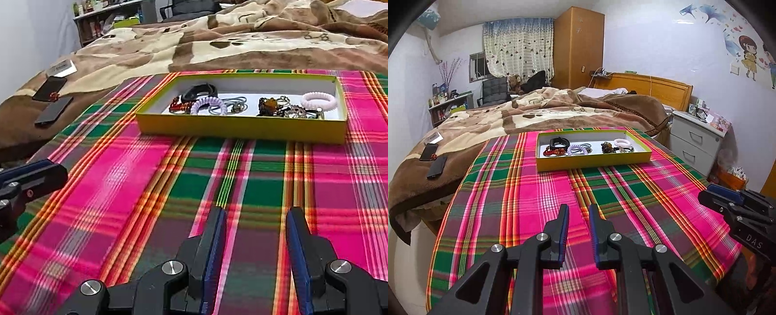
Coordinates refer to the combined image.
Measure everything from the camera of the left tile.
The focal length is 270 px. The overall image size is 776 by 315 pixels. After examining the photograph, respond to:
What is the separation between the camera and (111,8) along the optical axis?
2.249 m

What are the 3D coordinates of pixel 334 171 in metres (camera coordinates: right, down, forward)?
(0.145, 0.016, 0.257)

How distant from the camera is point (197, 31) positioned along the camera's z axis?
1.151 m

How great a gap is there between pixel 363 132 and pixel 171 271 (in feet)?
1.052

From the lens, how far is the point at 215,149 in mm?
331

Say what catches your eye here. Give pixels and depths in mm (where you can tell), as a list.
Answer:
- yellow-green tray (243, 130): 329 mm
- pink coil ring (319, 101)
- lilac coil ring (206, 102)

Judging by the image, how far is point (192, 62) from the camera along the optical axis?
2.823 feet

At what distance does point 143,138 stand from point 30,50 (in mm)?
1981

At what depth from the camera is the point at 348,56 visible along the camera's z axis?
2.324 feet

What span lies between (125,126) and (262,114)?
0.216m

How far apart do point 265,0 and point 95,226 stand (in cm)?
156.9

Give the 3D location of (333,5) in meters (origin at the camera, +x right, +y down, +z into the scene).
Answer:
(0.944, -1.106, 1.546)

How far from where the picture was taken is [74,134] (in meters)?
0.443

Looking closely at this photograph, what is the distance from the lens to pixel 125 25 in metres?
2.246

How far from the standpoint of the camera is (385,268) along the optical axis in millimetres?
158

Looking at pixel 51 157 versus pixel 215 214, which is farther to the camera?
pixel 51 157

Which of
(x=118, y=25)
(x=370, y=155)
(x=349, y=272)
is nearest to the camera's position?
(x=349, y=272)

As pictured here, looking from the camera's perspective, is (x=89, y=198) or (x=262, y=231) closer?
(x=262, y=231)
